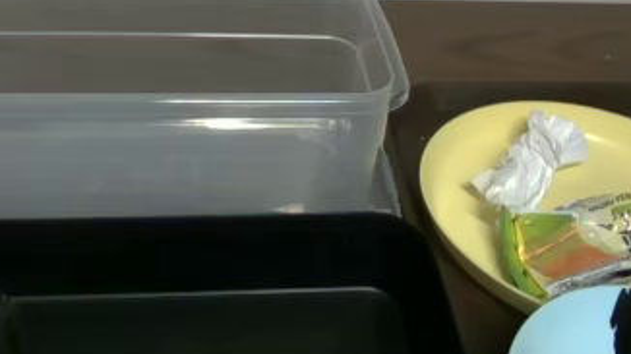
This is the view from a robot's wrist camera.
Query: Is the white crumpled scrap @ (x=529, y=157) further left than the gripper is? (yes/no)
Result: No
Query: Is the white crumpled scrap @ (x=529, y=157) beyond where the jaws end up after a 20 inches advance along their pointing direction? (yes/no)
Result: No
